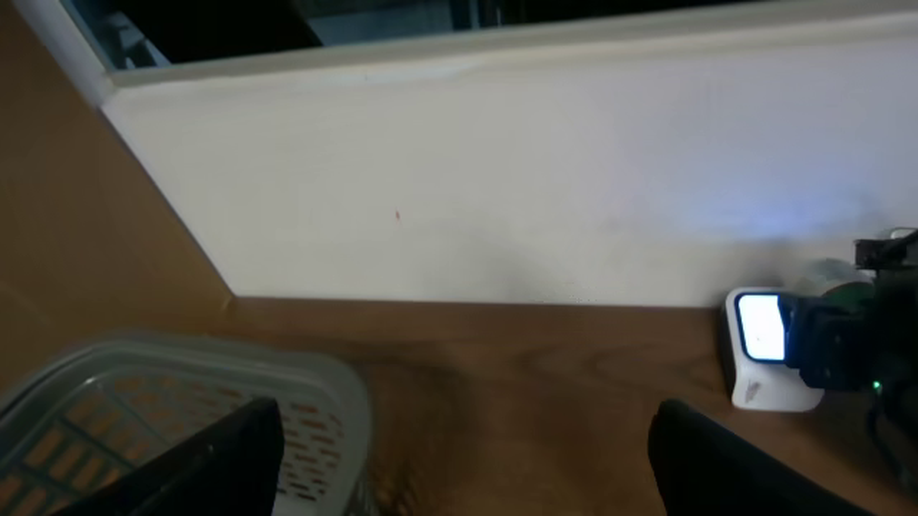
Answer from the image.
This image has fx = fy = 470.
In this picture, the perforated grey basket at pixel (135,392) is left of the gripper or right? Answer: Left
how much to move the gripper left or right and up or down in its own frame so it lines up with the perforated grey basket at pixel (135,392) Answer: Left: 0.282 m, down: 0.206 m
